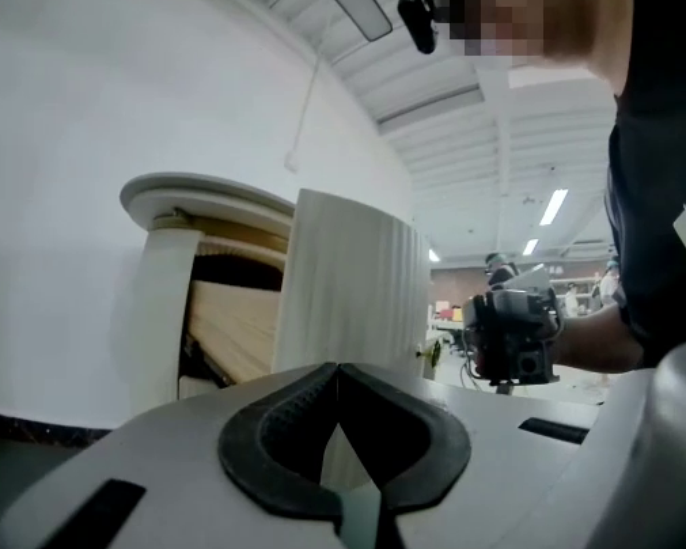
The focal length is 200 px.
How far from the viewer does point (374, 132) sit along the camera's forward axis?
1.89 meters

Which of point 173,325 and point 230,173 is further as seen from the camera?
point 230,173

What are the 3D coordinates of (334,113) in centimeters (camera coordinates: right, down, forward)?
(-5.2, -126.2, 134.9)

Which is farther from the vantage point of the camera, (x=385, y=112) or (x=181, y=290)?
(x=385, y=112)

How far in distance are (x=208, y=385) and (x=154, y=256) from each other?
0.23 meters

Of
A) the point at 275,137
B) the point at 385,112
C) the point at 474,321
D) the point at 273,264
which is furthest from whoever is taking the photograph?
the point at 385,112

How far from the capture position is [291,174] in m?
1.02

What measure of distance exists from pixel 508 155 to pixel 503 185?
2.163 ft

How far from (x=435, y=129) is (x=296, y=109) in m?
1.76

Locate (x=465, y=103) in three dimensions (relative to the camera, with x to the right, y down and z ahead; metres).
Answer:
(1.160, -1.562, 1.406)

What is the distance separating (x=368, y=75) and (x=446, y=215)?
10.600ft

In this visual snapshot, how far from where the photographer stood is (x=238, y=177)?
0.78 meters

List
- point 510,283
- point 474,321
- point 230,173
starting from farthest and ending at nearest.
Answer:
point 230,173 → point 510,283 → point 474,321

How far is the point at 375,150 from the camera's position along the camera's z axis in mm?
1893

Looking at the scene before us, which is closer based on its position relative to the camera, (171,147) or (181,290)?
(181,290)

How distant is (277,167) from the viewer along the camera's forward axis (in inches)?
37.31

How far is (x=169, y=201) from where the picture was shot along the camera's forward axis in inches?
9.22

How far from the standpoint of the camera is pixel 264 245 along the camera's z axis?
13.02 inches

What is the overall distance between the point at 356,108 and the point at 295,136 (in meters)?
1.07

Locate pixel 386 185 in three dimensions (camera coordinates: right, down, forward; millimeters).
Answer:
(468, -941, 2049)

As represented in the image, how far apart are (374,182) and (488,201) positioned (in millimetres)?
2736

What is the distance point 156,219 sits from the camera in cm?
28.9

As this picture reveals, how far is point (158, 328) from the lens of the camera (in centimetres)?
24.9
